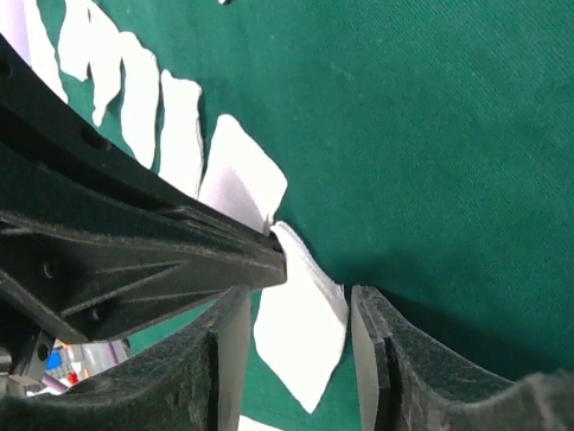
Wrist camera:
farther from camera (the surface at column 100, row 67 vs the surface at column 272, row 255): The surface at column 100, row 67.
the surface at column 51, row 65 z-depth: 501 millimetres.
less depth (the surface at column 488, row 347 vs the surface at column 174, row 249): The surface at column 488, row 347.
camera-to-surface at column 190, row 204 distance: 167 millimetres.
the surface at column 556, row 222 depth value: 91 millimetres.
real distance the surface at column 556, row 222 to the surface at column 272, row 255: 104 millimetres.
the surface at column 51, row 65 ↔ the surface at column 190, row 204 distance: 421 millimetres.
